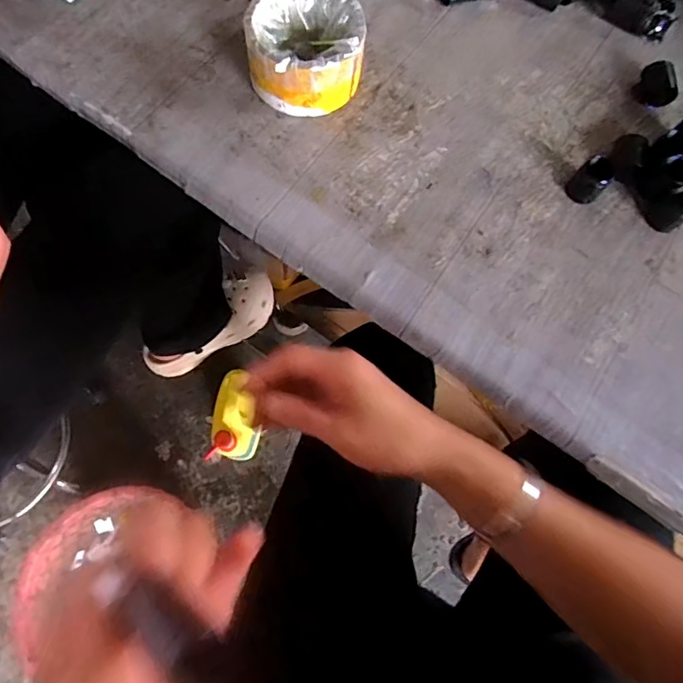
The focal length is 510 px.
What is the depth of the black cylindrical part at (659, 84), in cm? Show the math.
Edges: (657, 60), (657, 108)
Actual span ≈ 3.8 cm
Apparent span = 108 − 60 = 48 px
Distance from the camera = focal length × actual span ÷ apparent span = 510 × 3.8 ÷ 48 = 40.4 cm
